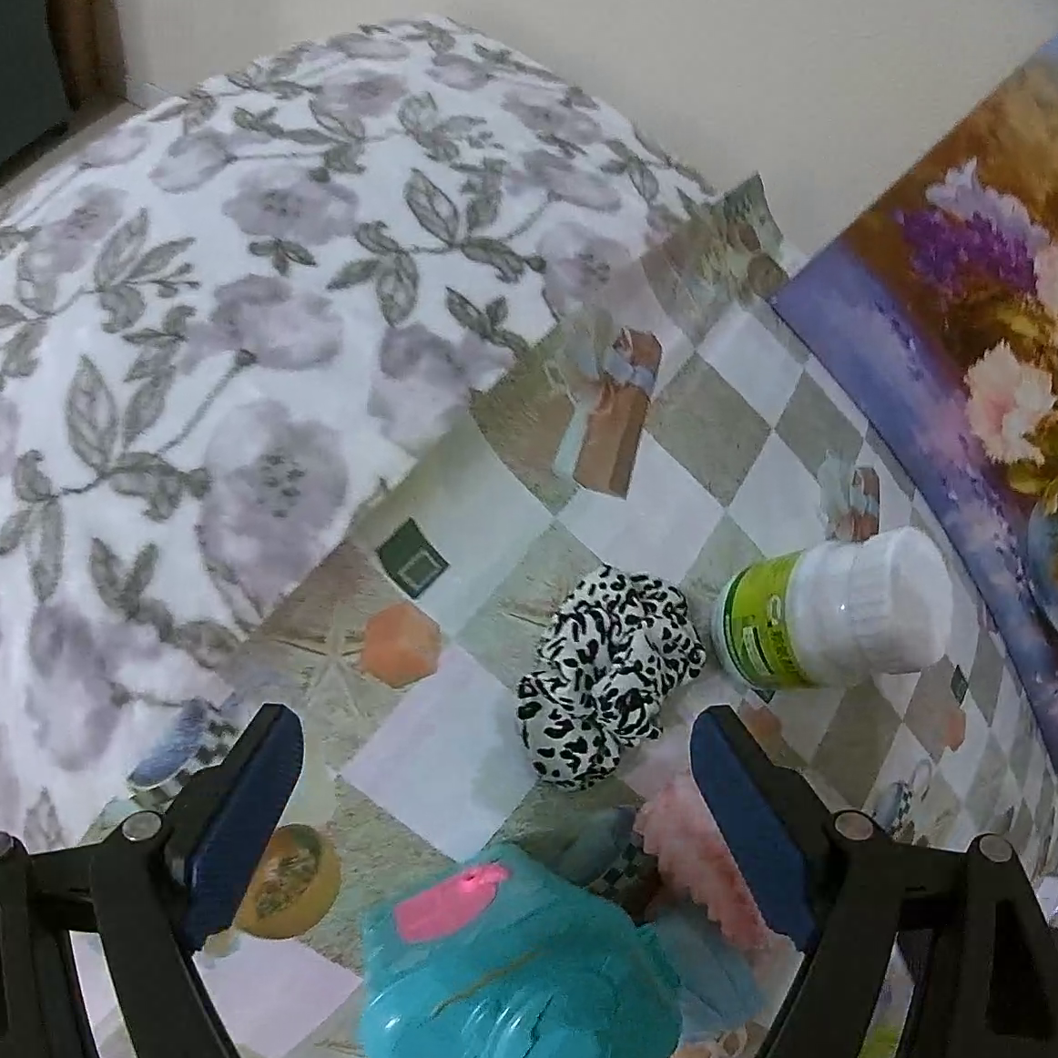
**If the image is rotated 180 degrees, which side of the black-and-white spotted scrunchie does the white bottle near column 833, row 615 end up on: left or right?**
left

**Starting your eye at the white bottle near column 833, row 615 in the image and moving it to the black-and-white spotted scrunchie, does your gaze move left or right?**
left

